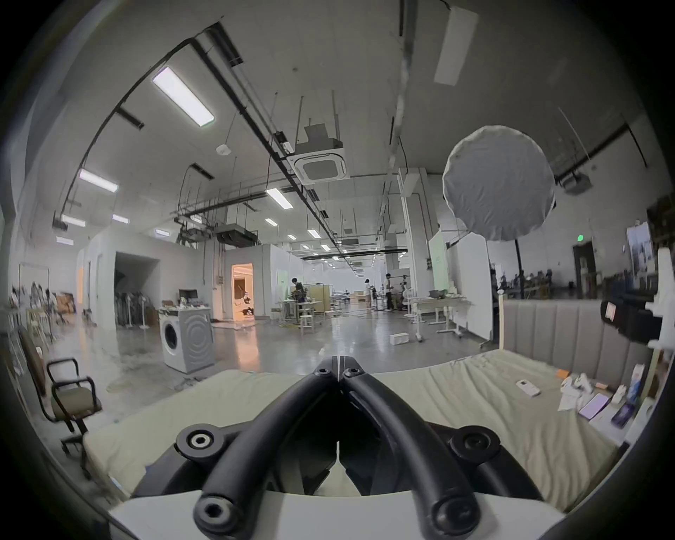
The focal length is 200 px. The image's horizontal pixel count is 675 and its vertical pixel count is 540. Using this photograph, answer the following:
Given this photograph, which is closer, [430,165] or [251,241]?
[430,165]

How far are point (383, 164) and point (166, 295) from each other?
875.1cm

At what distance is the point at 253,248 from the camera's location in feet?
24.874

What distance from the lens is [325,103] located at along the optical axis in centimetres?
364.0

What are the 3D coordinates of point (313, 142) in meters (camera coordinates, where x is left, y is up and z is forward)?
(0.424, 2.254, 3.053)

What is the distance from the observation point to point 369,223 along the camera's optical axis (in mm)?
8767

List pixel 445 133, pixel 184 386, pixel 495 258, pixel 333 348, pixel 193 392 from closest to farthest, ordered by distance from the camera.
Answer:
pixel 193 392 → pixel 184 386 → pixel 333 348 → pixel 445 133 → pixel 495 258

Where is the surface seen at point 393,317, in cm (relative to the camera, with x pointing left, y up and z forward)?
(-178.6, -151.4, 619.1)

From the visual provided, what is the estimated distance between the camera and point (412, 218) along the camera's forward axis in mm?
6241

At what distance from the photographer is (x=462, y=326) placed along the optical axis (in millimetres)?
3354

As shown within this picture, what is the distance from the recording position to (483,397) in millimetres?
587

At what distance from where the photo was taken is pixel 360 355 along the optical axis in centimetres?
293.2

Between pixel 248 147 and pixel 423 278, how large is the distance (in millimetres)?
6625

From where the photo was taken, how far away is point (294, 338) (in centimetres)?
447.5

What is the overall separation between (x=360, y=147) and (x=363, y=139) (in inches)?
14.59

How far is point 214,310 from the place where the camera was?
660.0 centimetres

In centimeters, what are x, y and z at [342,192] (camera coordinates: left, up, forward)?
(-19.4, 321.5, 778.0)

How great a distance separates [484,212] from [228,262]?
28.104ft

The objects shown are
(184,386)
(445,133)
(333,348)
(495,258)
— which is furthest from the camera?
(495,258)

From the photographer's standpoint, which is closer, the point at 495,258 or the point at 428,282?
the point at 428,282

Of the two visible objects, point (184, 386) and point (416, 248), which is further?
point (416, 248)

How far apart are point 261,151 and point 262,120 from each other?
2509mm

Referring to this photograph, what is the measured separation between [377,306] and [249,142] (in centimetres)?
708.9
